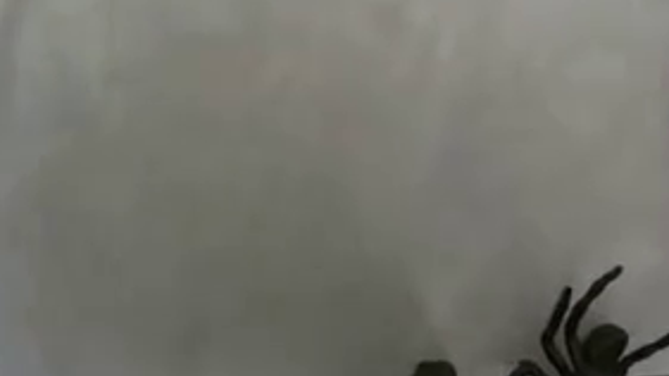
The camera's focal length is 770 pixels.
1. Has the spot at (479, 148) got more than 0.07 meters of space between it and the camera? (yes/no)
yes
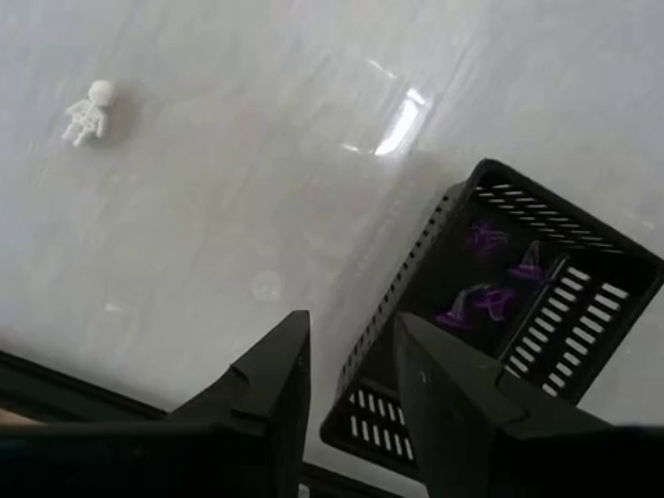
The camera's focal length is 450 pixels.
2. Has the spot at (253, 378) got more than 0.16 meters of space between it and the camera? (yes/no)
no
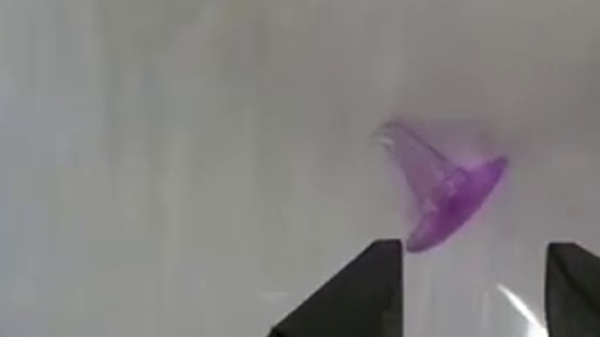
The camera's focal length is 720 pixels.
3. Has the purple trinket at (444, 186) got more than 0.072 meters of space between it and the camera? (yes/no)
yes
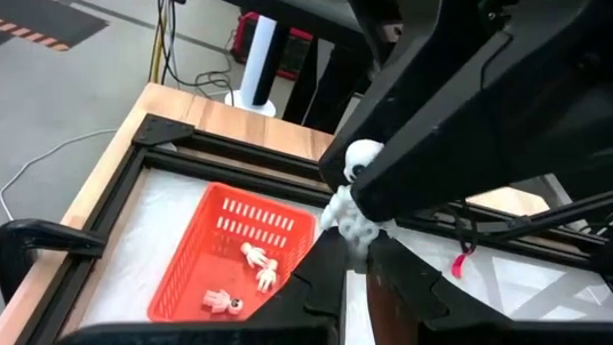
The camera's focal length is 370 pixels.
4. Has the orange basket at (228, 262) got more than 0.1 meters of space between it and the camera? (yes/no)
yes
